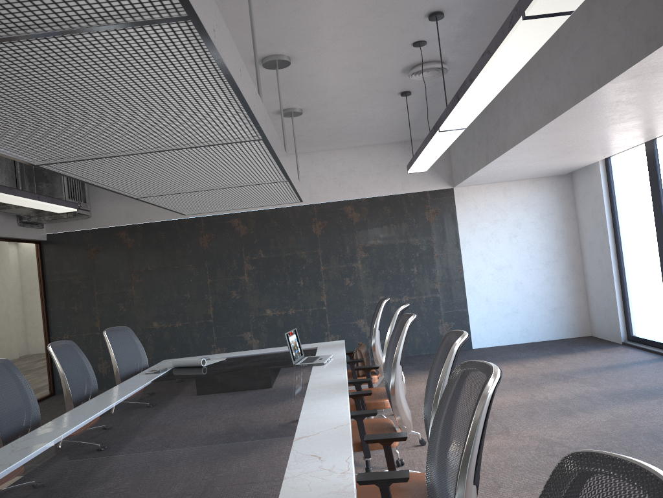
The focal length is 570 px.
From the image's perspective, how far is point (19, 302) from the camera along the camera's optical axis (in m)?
8.37

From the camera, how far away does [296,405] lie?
333 centimetres

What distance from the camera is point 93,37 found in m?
1.79

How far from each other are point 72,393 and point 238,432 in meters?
2.25

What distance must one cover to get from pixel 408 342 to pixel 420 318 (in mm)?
431

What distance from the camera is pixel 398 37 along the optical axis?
477cm

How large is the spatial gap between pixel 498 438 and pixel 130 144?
355 cm

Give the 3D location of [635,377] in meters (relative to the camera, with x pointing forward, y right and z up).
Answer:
(6.07, 3.21, -1.36)

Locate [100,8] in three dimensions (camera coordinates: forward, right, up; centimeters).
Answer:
(161, -65, 67)

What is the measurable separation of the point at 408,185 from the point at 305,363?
5042 millimetres

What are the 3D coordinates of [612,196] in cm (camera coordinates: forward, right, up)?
(796, 389, 73)

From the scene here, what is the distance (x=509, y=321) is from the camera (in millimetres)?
8987

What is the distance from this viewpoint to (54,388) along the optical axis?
29.6 feet

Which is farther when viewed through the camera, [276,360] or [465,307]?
[465,307]

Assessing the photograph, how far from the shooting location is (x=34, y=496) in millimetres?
2292

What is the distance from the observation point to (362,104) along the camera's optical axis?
665 cm

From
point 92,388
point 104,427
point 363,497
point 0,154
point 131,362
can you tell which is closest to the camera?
point 363,497

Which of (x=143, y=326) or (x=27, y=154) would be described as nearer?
(x=27, y=154)

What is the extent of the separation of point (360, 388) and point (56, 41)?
3274 mm

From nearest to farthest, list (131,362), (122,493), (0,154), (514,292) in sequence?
(122,493), (0,154), (131,362), (514,292)

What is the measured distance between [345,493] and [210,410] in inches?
66.7

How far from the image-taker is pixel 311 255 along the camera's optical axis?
357 inches

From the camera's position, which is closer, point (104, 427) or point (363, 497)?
point (363, 497)
